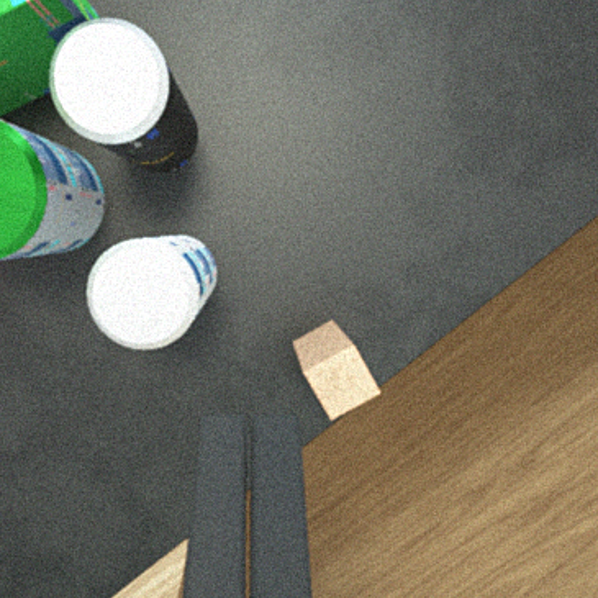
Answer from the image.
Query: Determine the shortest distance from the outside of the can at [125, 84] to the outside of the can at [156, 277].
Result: 0.044 m
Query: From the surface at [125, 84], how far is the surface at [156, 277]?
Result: 0.086 m
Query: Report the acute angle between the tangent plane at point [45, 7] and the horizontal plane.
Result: 90°
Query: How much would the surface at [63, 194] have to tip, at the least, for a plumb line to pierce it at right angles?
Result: 90°
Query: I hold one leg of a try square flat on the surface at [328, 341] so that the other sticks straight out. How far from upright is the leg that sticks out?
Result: 90°
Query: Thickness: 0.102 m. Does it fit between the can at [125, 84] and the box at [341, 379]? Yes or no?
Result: yes
